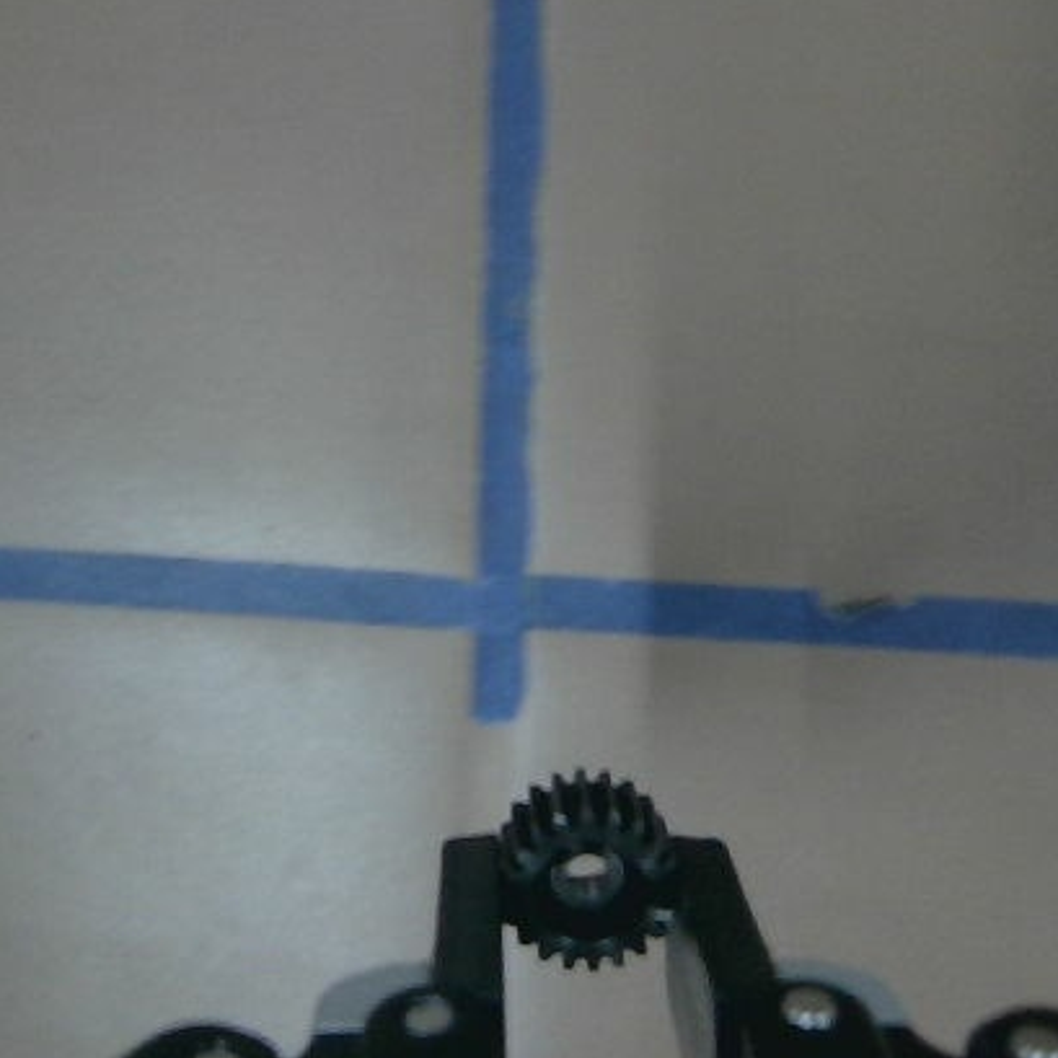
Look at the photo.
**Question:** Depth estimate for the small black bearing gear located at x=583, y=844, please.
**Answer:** 5.9 inches

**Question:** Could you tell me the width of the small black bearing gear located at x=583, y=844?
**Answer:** 0.8 inches

